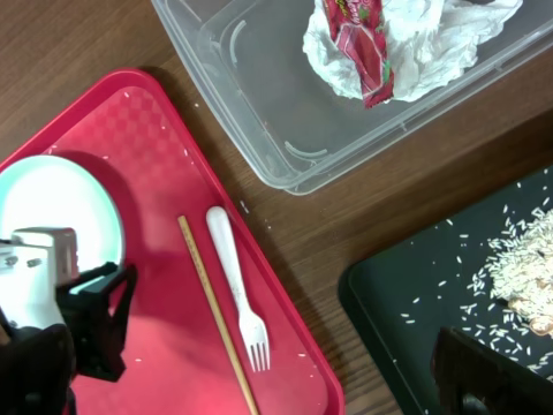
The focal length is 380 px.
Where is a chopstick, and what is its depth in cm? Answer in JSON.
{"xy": [182, 219], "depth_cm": 37.3}
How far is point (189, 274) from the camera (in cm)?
37.6
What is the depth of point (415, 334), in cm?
33.0
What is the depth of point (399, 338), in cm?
33.4
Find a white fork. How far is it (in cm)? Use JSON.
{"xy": [251, 324], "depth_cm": 35.6}
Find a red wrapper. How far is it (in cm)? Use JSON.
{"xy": [364, 22], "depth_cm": 29.5}
